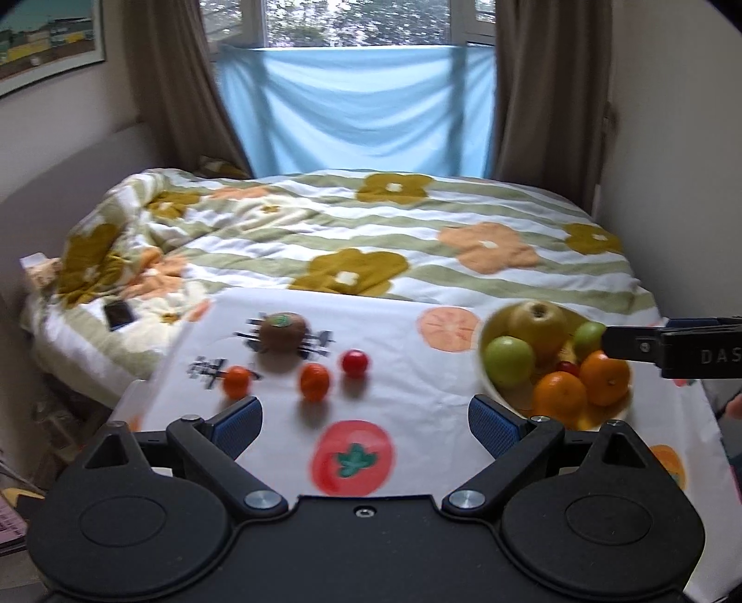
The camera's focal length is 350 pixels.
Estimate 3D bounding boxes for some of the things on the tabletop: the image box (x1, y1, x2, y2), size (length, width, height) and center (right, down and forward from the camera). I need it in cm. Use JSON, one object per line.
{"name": "orange cherry tomato", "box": [222, 366, 251, 401], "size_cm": [2.8, 2.8, 3.1], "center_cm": [-14.1, 9.0, 34.7]}

